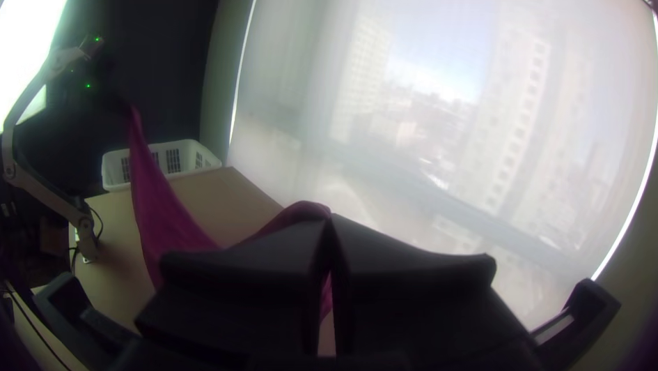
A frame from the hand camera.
Give the depth of point 474,247 relative to the camera. Use cm. Just the number. -> 67.6
camera to point 404,57 distance pls
Use cm. Just the number. -> 67.4
Quick check: how far is point 447,172 from point 473,131, in cm? Just the number. -> 15.6
Estimate how far from the lens point 453,199 is. Use cm. Just the number. -> 69.6
How much distance separates the camera from point 473,131, in cm? Just the number. -> 60.8
closest to cam between point 439,178 and point 150,97? -> point 439,178
Along the viewing direction, how far away is point 447,172, in cm? Just the number. -> 69.2
